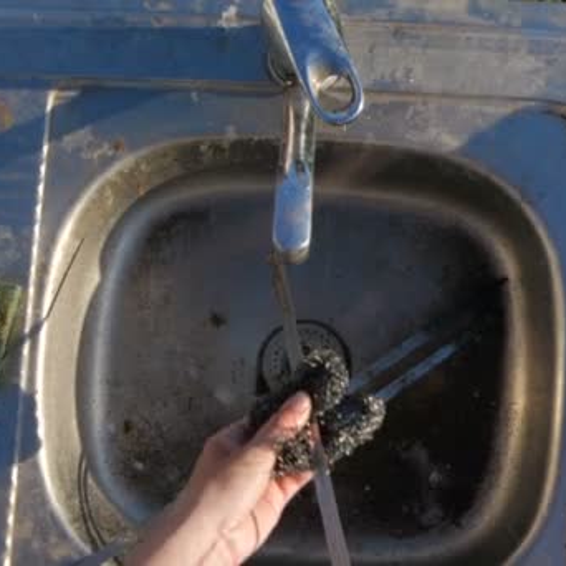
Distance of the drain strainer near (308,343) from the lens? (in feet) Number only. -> 4.4
